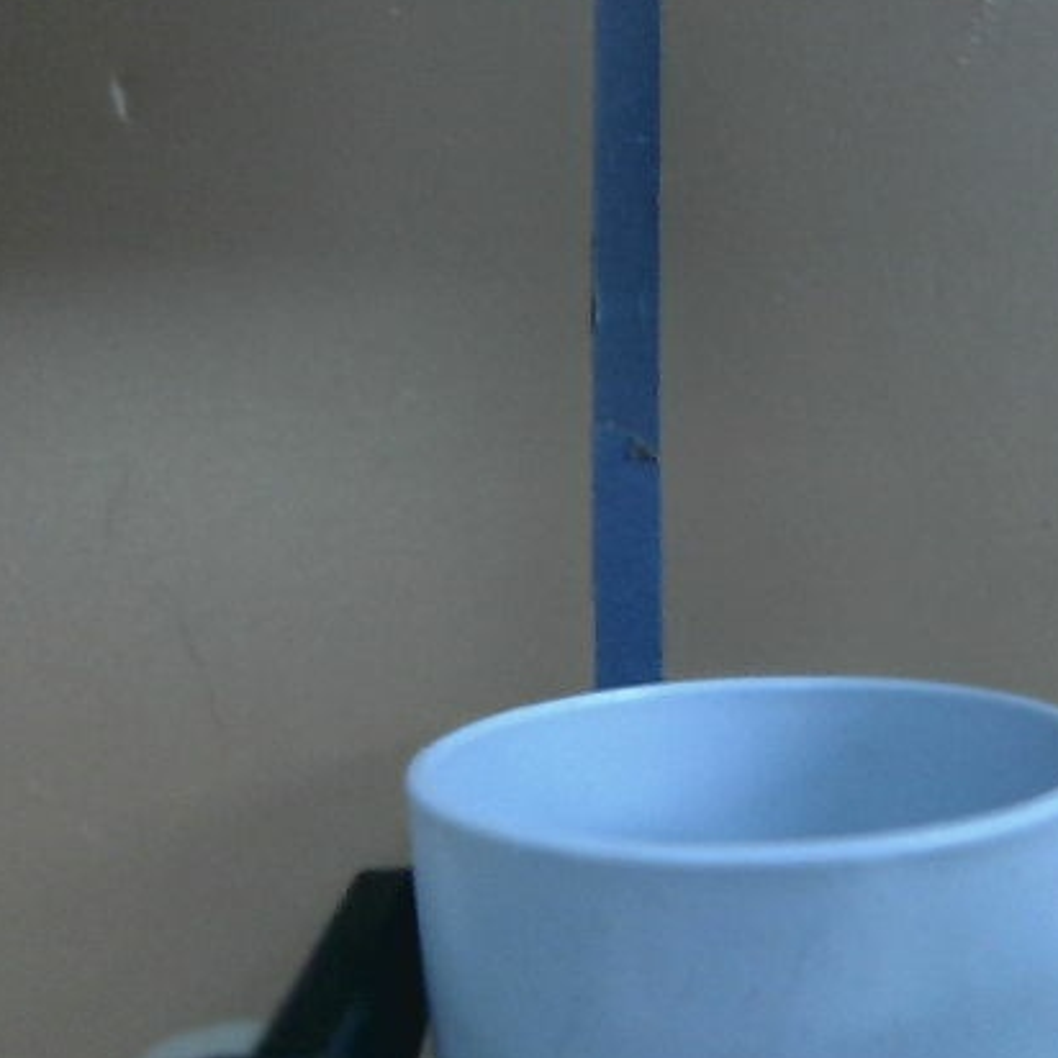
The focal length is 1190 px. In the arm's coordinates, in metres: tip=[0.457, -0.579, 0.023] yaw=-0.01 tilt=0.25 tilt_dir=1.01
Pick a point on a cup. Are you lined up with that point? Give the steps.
Cup: at (761, 897)
Spot straight below the gripper: (776, 891)
Gap right in the picture ≈ -0.010 m
Gap up in the picture ≈ 0.012 m
Picture right, in the arm's axes = (cos(yaw), sin(yaw)) = (cos(-0.01), sin(-0.01)) = (1.000, -0.010)
Picture up, in the arm's axes = (-sin(yaw), cos(yaw)) = (0.010, 1.000)
Move = gap right × picture right + gap up × picture up = -0.010 × (1.000, -0.010) + 0.012 × (0.010, 1.000) = (-0.010, 0.012) m
Target = tip + move = (0.457, -0.579) + (-0.010, 0.012) = (0.447, -0.567) m
Distance to move = √((-0.010)² + 0.012²) = 0.016 m
Lined up (within 0.02 m)? 0.016 < 0.02, so yes
